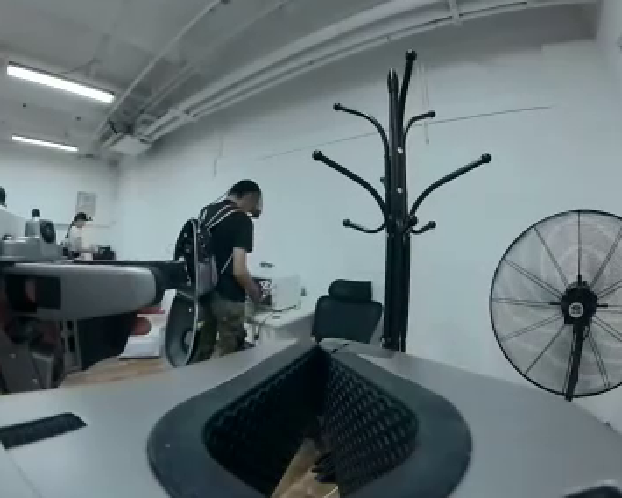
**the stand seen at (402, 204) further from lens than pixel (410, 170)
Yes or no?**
no

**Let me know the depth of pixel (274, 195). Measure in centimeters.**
243.9cm

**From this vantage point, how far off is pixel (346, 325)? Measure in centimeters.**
181.4cm

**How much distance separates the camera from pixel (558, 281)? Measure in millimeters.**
847mm

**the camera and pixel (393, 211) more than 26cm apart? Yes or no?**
yes

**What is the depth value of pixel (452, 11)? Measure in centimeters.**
107.4cm

